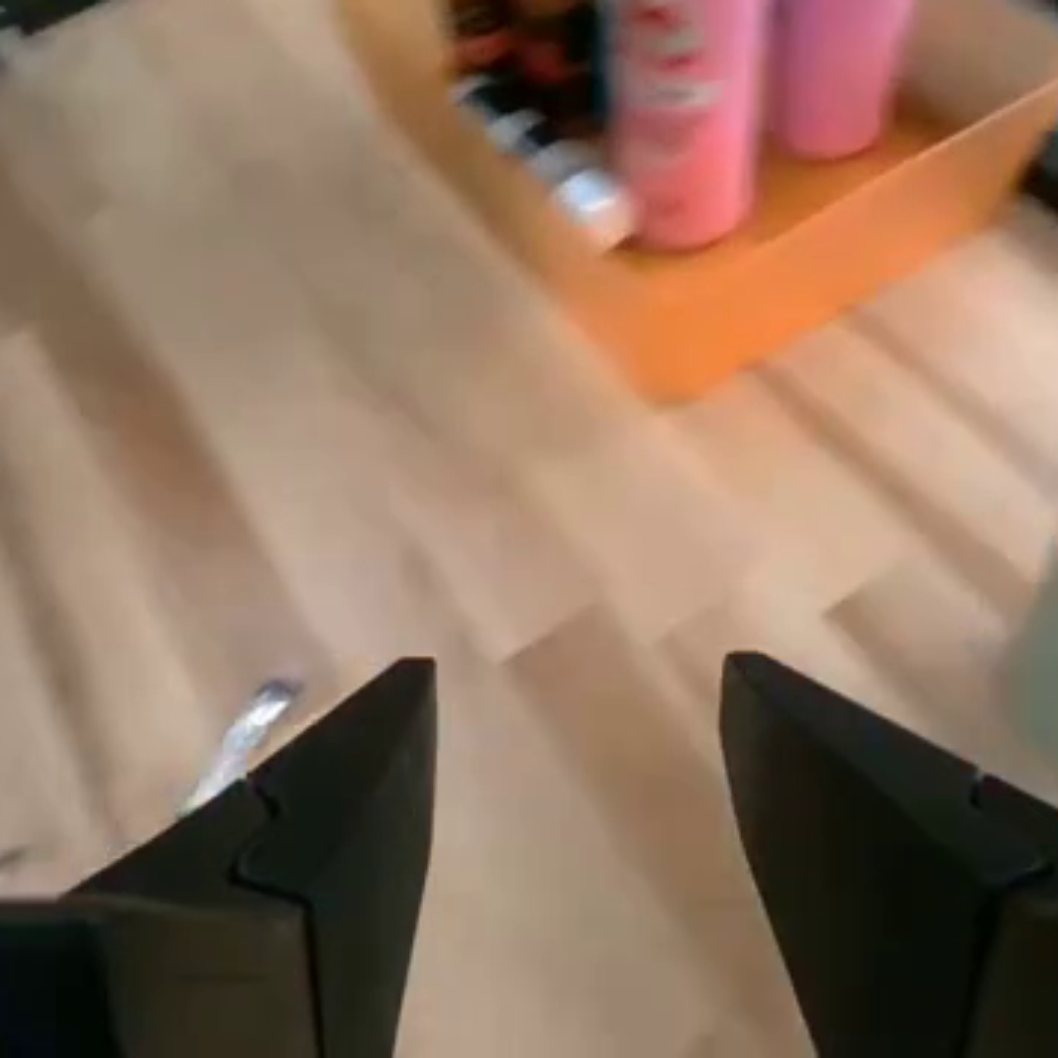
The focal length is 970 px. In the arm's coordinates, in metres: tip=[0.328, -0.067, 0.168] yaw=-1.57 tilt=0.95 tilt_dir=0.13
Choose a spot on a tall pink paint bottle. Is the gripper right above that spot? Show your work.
Tall pink paint bottle: at (693, 31)
Where the gripper would land: (664, 952)
Offset right in the image ≈ 0.035 m
Offset up in the image ≈ 0.251 m
Image right, in the arm's axes = (cos(yaw), sin(yaw)) = (cos(-1.57), sin(-1.57)) = (0.001, -1.000)
Image up, in the arm's axes = (-sin(yaw), cos(yaw)) = (1.000, 0.001)
Move = offset right × image right + offset up × image up = 0.035 × (0.001, -1.000) + 0.251 × (1.000, 0.001) = (0.251, -0.035) m
New position = tip + move = (0.328, -0.067) + (0.251, -0.035) = (0.579, -0.102) m
Length of the move = √(0.251² + (-0.035)²) = 0.253 m
Lined up (within 0.02 m)? 0.253 ≥ 0.02, so no
